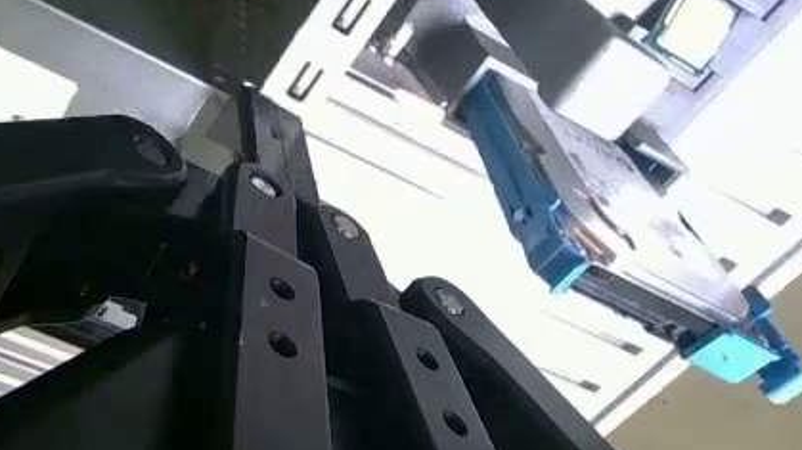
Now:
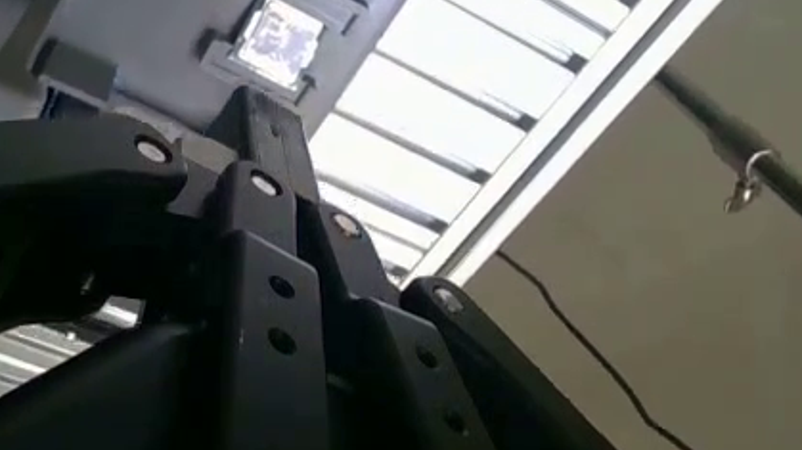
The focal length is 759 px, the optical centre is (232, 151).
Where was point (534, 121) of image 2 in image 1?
out of view
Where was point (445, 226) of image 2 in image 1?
[788, 219]
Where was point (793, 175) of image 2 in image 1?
out of view
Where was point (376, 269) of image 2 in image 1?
on the gripper
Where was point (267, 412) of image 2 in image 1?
on the gripper
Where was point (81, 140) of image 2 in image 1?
on the gripper
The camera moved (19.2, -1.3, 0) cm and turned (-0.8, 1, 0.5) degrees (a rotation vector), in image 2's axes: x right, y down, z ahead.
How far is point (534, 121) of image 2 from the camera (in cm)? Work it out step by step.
In image 1: out of view, so can't triangulate
Depth ≈ 40.5 cm
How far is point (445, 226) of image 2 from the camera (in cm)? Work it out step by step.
In image 1: (788, 219)
Lens distortion: small
Without the rotation = (788, 219) rotated by (0.8, -1, -0.5) degrees = (768, 203)
Disparity in x = 768 - 445 = 323 px
Pixels from centre = 768 - 232 = 536 px
Depth = (focal length × move right - pixels from centre × move ahead) / disparity = (759 × 19.2 - 536 × 0) / 323 = (14572.8 - 0) / 323 = 14572.8 / 323 = 45.1 cm
